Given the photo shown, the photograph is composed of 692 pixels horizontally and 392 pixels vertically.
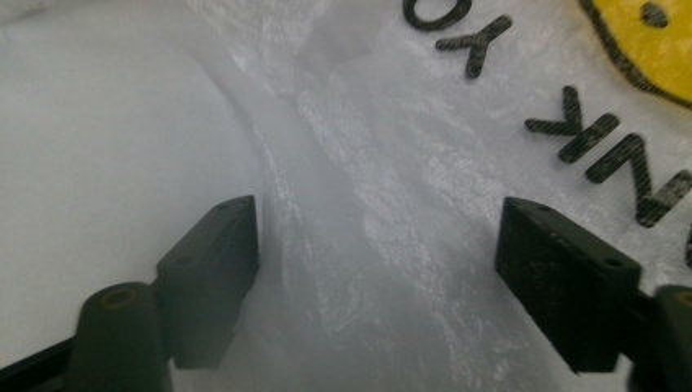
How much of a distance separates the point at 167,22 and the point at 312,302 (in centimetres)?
13.2

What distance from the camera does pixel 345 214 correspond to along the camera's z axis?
4.64 inches

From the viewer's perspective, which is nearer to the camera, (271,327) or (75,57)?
(271,327)

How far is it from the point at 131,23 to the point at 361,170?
0.390ft

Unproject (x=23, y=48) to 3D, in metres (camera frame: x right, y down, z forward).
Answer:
(-0.133, -0.061, 0.146)

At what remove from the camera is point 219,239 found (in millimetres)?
72

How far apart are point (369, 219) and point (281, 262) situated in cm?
3.1

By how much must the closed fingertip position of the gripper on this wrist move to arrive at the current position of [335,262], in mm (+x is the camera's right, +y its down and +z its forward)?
(-12, 14, 0)

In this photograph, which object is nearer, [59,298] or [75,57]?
[59,298]

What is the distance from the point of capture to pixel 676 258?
0.11m

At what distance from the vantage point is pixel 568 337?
7.1 centimetres

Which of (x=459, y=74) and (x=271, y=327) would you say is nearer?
(x=271, y=327)

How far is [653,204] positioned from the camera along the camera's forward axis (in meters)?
0.12

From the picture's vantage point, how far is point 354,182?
0.400ft

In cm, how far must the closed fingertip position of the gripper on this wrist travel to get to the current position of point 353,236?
1.0

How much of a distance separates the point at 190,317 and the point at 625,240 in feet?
0.43

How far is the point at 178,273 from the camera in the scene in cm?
6.1

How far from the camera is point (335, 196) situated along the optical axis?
12.0 cm

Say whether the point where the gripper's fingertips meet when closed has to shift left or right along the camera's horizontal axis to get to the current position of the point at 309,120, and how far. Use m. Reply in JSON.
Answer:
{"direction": "left", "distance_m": 0.022}

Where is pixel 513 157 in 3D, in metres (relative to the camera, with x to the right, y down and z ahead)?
(0.059, -0.013, 0.125)

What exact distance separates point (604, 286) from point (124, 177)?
141 mm

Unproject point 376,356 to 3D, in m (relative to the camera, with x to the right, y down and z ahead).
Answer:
(0.009, 0.048, 0.106)

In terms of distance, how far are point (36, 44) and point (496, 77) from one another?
187mm

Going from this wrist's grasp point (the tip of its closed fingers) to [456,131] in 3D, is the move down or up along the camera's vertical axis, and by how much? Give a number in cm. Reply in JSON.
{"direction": "up", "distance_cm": 3.0}

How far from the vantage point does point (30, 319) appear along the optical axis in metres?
0.11
